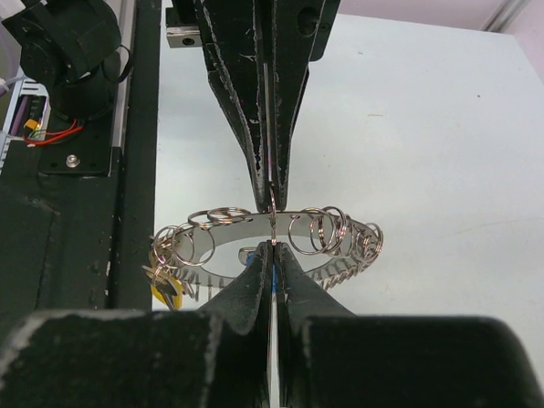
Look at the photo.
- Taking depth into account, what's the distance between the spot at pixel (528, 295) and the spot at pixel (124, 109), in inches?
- 21.9 inches.
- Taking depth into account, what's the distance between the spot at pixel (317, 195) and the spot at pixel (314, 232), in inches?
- 10.7 inches.
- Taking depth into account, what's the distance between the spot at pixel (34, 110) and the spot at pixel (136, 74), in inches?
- 5.3 inches.
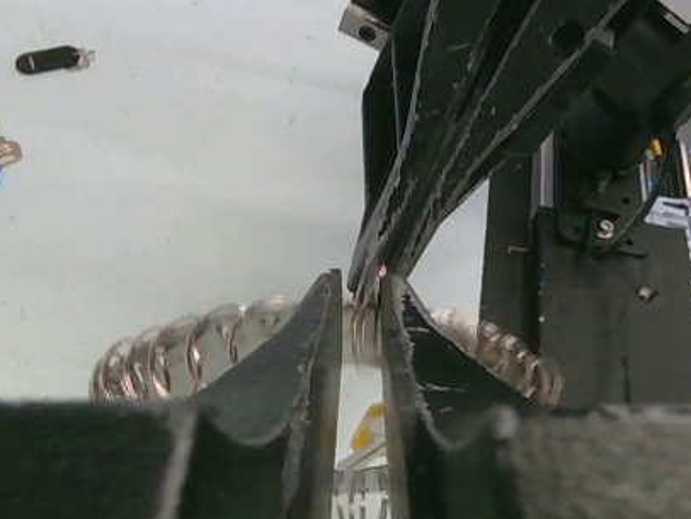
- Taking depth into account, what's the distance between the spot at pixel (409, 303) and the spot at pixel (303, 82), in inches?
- 17.7 inches.
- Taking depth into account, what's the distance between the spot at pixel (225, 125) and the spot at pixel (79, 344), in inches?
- 7.9 inches.
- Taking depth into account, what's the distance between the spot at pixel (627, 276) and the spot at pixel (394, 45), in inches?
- 13.8 inches.
